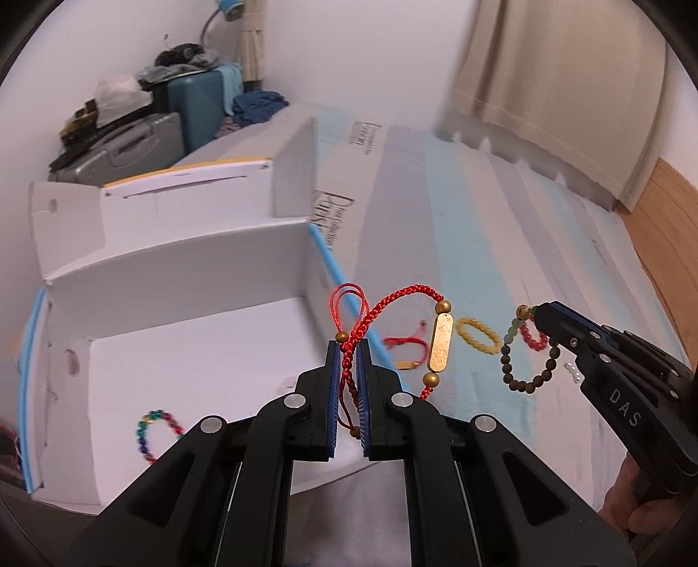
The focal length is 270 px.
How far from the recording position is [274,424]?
6.4 cm

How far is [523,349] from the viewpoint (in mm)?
356

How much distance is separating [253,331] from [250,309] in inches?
1.39

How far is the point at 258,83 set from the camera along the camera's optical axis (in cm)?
94.9

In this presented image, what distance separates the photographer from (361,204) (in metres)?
0.571

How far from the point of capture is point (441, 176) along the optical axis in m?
0.768

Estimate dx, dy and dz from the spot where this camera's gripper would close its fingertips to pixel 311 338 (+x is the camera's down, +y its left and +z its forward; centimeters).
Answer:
(2.8, 4.4, 19.3)

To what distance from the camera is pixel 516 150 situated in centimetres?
98.7

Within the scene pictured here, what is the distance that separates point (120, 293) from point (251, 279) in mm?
166

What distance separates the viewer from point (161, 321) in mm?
284

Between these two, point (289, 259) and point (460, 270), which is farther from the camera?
point (460, 270)

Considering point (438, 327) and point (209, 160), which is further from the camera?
point (209, 160)

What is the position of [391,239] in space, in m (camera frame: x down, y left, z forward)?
(-0.089, -0.082, 0.495)

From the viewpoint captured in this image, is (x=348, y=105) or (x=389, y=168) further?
(x=348, y=105)

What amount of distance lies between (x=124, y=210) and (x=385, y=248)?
0.494 metres

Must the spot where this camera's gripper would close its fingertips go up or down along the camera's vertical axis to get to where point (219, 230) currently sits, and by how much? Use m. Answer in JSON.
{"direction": "up", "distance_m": 0.092}

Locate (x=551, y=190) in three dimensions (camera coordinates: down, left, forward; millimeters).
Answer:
(-441, -936, 910)

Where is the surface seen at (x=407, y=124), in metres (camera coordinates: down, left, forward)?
(-0.728, -0.271, 1.029)

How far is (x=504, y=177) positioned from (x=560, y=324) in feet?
3.321

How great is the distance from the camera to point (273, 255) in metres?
0.294

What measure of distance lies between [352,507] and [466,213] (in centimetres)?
67.4

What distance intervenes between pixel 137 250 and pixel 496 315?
50.7cm

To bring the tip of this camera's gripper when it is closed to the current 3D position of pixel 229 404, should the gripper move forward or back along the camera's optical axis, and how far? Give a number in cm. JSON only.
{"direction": "forward", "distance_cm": 11.8}

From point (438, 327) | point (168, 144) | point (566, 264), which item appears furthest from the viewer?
point (168, 144)

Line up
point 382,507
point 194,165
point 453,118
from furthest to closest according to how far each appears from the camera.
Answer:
point 453,118 → point 194,165 → point 382,507

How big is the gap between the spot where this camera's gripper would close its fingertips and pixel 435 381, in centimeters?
4.5

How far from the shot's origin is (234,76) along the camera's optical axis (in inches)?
30.29
